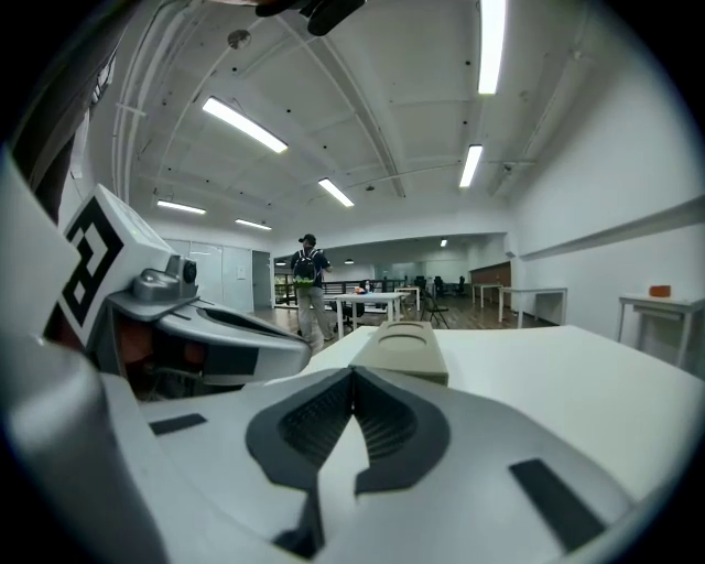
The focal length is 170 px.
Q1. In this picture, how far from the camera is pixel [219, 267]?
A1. 14.3 feet.

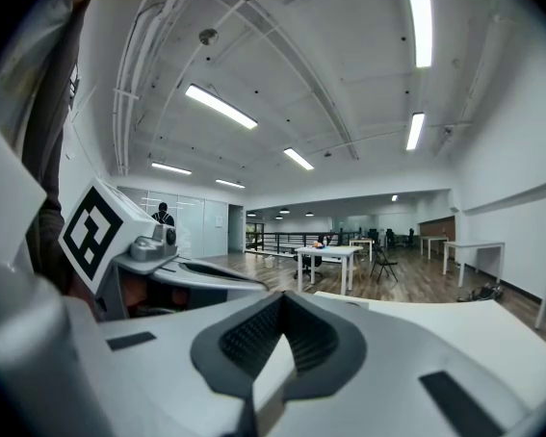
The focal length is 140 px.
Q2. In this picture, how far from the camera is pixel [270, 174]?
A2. 19.9 feet.

